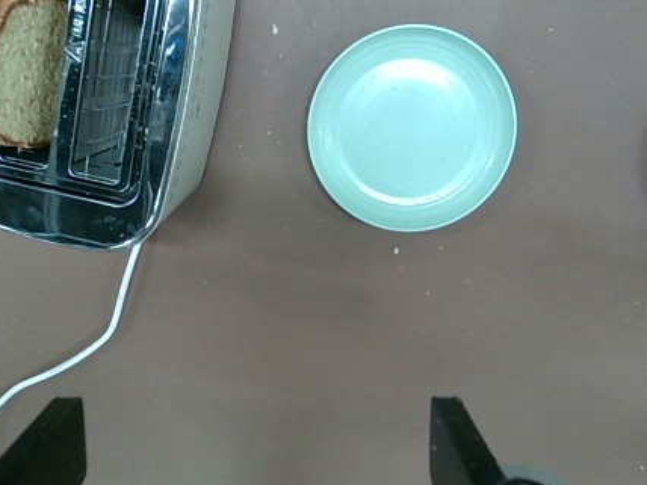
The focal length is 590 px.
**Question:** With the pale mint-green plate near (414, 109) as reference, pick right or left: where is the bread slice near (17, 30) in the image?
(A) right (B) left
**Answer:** (B)

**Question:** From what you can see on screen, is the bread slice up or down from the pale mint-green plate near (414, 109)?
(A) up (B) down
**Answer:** (A)

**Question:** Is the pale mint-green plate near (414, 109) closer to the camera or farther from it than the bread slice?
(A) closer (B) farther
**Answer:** (B)

